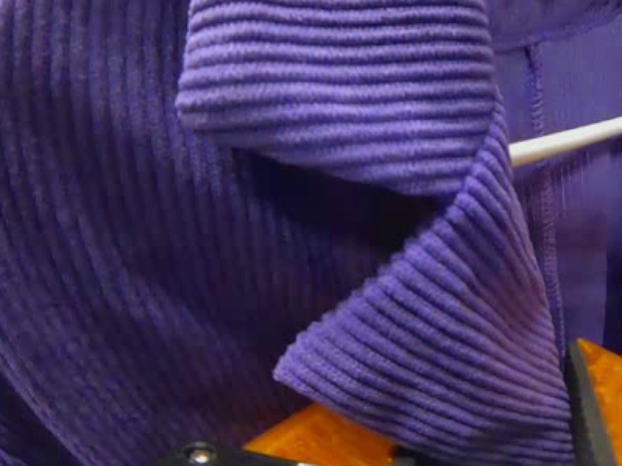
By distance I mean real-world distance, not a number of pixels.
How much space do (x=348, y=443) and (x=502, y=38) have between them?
0.429ft

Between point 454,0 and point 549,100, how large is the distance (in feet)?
0.298

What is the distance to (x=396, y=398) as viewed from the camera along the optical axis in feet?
0.293

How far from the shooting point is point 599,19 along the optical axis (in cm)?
14.0

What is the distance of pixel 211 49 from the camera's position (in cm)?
7.0

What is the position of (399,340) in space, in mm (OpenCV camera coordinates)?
(14, 22, 86)

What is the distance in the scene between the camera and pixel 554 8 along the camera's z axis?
0.131 m

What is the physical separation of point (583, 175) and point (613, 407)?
9.9 cm

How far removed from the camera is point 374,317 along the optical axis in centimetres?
8.7

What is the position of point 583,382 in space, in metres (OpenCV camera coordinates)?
(0.059, 0.044, 0.102)

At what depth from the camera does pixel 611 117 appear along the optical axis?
15.0cm

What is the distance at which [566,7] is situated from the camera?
0.436 ft

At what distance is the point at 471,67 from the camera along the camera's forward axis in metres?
0.072

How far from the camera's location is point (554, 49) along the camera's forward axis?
5.43 inches

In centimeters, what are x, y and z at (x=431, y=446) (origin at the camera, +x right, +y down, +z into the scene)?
(1.9, 5.0, 9.2)
